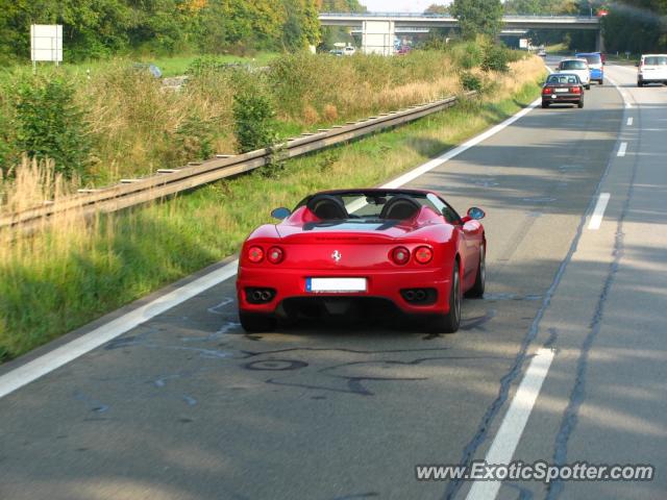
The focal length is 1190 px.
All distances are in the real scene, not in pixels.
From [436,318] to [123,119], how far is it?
38.1 feet

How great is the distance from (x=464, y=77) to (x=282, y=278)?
1329 inches

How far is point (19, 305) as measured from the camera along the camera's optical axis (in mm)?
8664

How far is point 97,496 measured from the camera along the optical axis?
4.95 meters

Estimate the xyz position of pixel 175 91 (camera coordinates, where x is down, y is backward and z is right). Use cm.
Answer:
(-288, -2158, -286)

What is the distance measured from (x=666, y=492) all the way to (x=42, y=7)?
7405 centimetres

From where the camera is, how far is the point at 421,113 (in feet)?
103

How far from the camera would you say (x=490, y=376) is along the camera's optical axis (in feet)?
23.6

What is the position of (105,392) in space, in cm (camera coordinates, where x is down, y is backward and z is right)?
(82, -685, -131)

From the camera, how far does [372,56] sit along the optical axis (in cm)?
3966

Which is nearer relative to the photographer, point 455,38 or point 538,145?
point 538,145

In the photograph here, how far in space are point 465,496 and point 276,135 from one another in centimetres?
1485

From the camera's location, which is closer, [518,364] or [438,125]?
[518,364]

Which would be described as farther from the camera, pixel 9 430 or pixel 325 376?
pixel 325 376

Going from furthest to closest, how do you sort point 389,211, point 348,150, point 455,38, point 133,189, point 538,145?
point 455,38 > point 538,145 > point 348,150 > point 133,189 > point 389,211

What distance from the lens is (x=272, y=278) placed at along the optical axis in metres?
8.26

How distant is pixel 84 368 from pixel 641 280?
5.53 meters

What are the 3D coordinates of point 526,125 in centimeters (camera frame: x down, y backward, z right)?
(-364, -3478, 565)

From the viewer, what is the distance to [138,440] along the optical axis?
5824 millimetres

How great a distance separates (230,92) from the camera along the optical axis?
2303 cm

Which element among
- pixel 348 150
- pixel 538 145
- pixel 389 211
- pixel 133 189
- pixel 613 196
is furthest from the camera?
pixel 538 145

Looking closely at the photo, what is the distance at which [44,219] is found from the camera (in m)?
10.4

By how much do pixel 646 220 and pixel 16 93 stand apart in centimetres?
847
